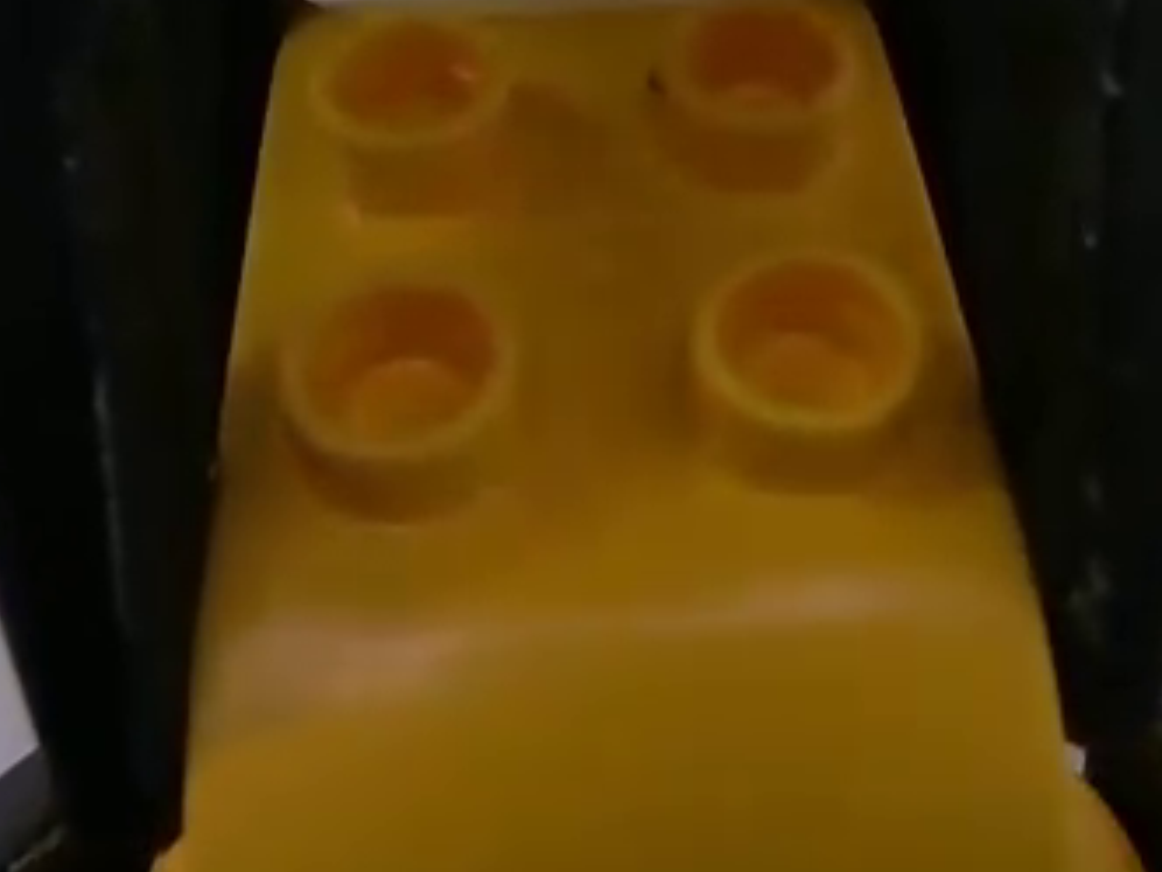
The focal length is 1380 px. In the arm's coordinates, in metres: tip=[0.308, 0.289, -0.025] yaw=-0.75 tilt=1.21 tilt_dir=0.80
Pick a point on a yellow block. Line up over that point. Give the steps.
Yellow block: at (624, 698)
Spot straight below the gripper: (651, 743)
Gap right in the image ≈ -0.003 m
Gap up in the image ≈ -0.015 m, after correcting for the viewing angle (in raw pixels, the point is above the landing spot)
Image right, in the arm's axes = (cos(yaw), sin(yaw)) = (cos(-0.75), sin(-0.75)) = (0.732, -0.682)
Image up, in the arm's axes = (-sin(yaw), cos(yaw)) = (0.682, 0.732)
Move = gap right * image right + gap up * image up = -0.003 * (0.732, -0.682) + (-0.015) * (0.682, 0.732) = (-0.012, -0.009) m
Target = tip + move = (0.308, 0.289) + (-0.012, -0.009) = (0.296, 0.280) m
Length of the move = sqrt((-0.012)^2 + (-0.009)^2) = 0.015 m
Lined up before moving (within 0.02 m)? 0.015 < 0.02, so yes
